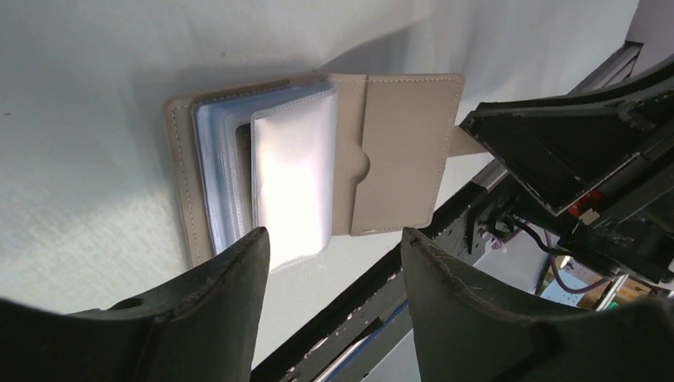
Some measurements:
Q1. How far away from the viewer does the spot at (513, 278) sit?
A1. Approx. 64 cm

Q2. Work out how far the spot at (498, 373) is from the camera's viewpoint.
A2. Approx. 6 cm

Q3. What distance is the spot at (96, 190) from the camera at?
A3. Approx. 14 cm

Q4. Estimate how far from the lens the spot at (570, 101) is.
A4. Approx. 23 cm

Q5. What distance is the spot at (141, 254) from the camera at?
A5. Approx. 16 cm

